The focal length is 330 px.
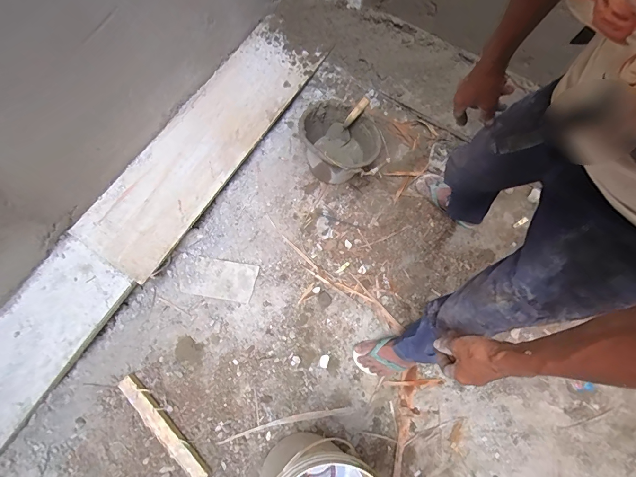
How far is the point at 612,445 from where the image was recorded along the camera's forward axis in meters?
1.083

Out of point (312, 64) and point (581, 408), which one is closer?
point (581, 408)

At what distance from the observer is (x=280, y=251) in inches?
50.62

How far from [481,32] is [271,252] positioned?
123.3 cm

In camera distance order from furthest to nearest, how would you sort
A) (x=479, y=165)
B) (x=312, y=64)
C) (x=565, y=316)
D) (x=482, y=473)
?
(x=312, y=64) > (x=482, y=473) > (x=479, y=165) > (x=565, y=316)

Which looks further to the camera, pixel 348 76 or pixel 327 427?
pixel 348 76

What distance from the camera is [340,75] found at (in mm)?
1500

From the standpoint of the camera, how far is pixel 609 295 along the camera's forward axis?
0.476m

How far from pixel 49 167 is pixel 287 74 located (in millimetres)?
997

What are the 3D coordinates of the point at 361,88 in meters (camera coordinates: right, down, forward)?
(0.194, -0.676, 1.482)

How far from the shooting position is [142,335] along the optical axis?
3.907 ft

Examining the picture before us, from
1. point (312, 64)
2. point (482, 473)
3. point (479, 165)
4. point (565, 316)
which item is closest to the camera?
point (565, 316)

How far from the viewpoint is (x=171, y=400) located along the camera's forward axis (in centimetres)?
113.1

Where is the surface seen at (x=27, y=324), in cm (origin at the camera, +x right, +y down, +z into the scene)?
(-99.1, 29.3, 108.7)

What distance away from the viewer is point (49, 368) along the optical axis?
1052mm

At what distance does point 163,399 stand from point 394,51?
1.676 m

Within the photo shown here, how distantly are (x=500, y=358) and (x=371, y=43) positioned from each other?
1.459m

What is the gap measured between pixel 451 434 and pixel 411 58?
144.7 cm

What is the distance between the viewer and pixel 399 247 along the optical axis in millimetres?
1289

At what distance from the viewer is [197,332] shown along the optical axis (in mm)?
1199

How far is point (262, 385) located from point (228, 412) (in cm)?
14.0

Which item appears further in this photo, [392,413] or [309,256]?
[309,256]

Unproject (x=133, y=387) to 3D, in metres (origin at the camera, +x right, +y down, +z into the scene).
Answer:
(-0.619, 0.497, 1.096)
